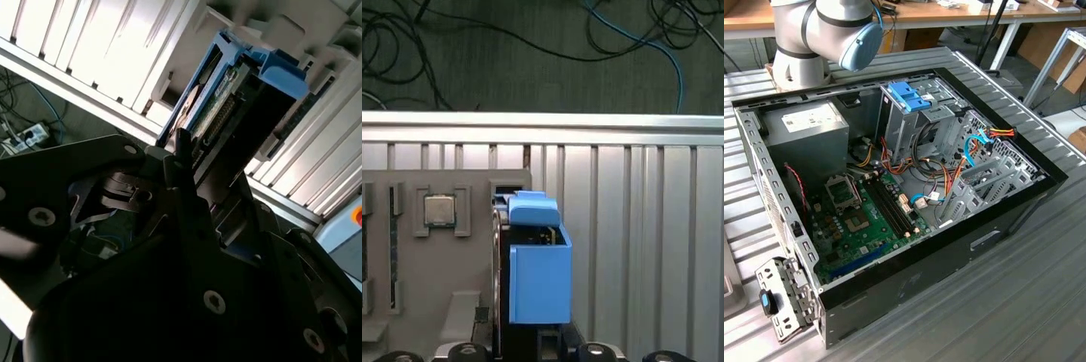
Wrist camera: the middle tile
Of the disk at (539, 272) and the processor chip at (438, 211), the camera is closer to the disk.
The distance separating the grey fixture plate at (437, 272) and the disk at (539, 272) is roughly 0.35 meters.
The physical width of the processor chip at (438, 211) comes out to 0.03 meters.
